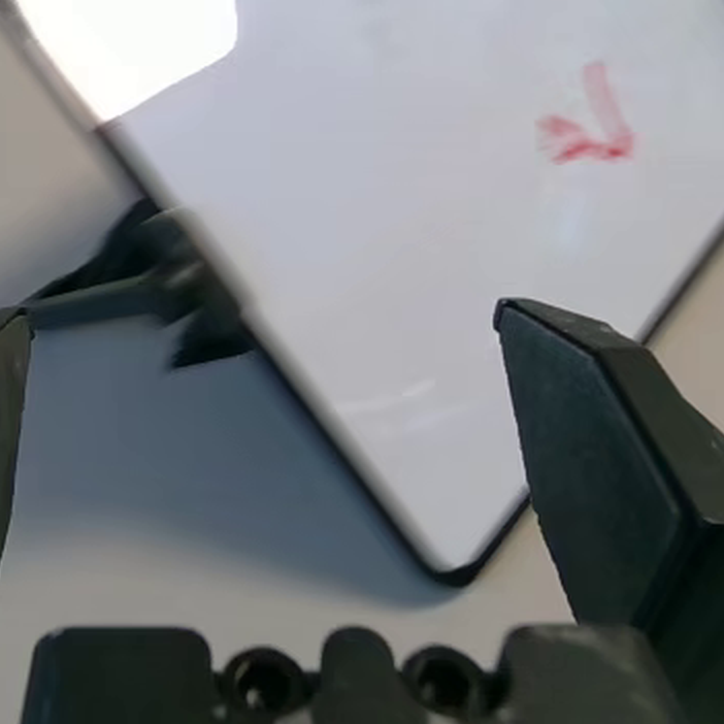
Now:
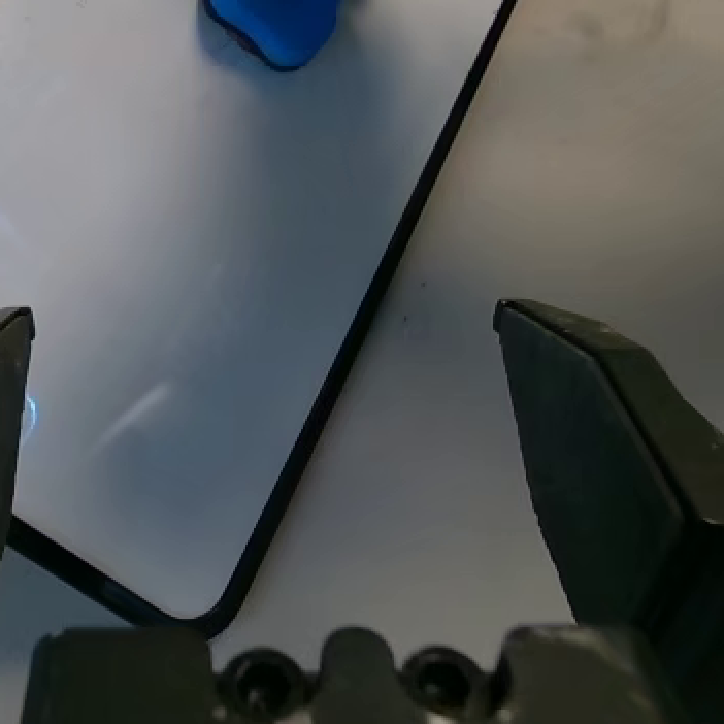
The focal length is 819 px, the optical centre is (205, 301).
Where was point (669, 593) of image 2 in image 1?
on the gripper
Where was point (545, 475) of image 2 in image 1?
on the gripper
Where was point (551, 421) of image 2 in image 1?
on the gripper
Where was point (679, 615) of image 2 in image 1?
on the gripper
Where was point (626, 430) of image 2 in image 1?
on the gripper
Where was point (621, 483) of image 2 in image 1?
on the gripper
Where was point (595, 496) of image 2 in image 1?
on the gripper
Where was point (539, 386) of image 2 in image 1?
on the gripper
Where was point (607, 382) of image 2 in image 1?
on the gripper
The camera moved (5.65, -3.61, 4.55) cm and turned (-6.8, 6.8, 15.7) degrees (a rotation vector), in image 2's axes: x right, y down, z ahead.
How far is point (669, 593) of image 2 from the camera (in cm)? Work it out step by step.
Match in image 1: it moves with the camera, so can't triangulate
Depth by eye ≈ 7.7 cm
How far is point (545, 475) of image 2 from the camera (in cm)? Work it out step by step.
Match in image 1: it moves with the camera, so can't triangulate
Depth by eye ≈ 10.3 cm
